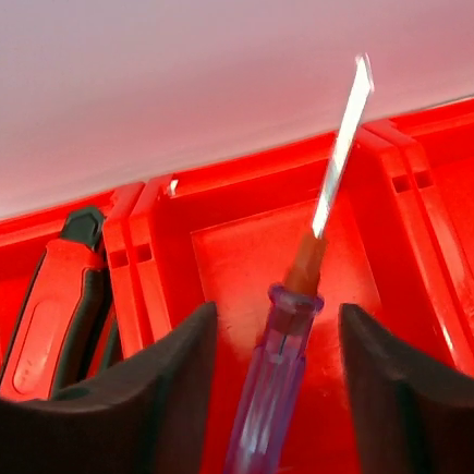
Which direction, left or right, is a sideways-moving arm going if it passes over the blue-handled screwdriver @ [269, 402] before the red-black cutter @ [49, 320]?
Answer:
left
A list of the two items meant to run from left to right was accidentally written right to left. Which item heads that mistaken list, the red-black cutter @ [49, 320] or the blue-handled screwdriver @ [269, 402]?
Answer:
the blue-handled screwdriver
